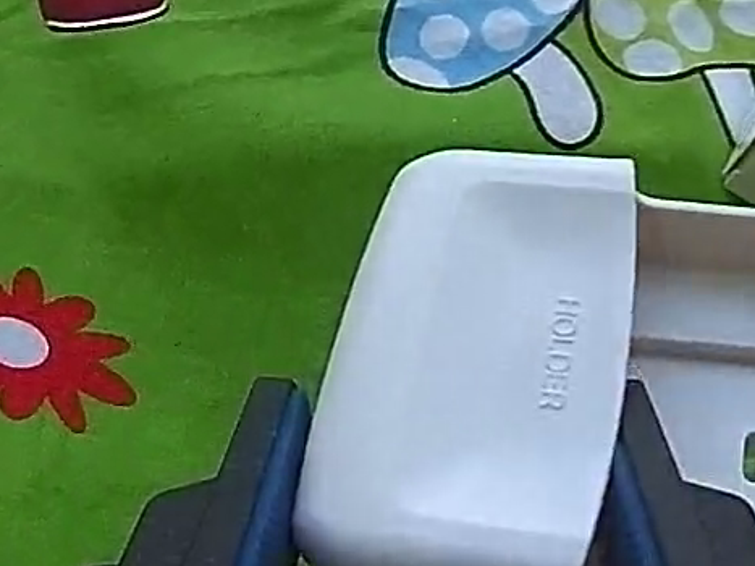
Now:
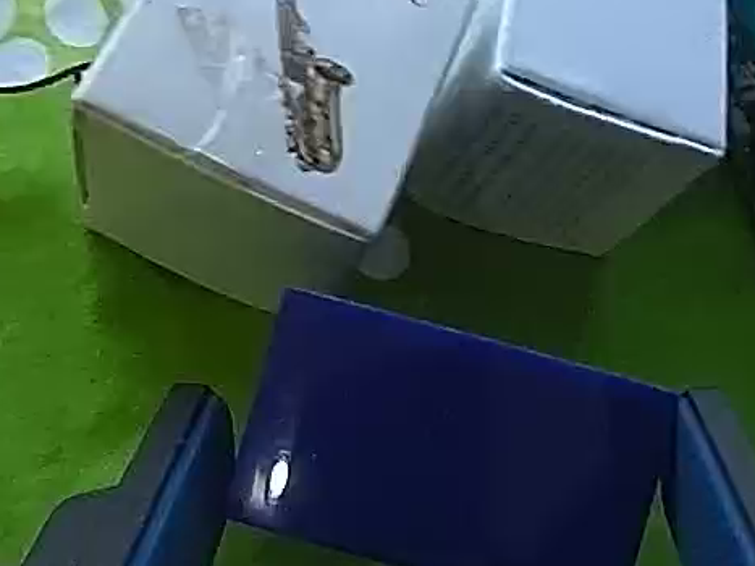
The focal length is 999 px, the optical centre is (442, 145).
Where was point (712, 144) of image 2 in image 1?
out of view
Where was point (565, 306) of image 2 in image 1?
out of view
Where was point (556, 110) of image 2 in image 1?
out of view
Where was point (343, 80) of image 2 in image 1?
out of view
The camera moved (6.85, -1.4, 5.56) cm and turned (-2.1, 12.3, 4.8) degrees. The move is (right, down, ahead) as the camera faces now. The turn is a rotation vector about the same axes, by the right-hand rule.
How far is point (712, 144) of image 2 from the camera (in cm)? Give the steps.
In image 1: out of view, so can't triangulate
Depth by eye ≈ 13.5 cm
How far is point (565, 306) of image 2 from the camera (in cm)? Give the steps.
In image 1: out of view, so can't triangulate
Depth by eye ≈ 16.4 cm
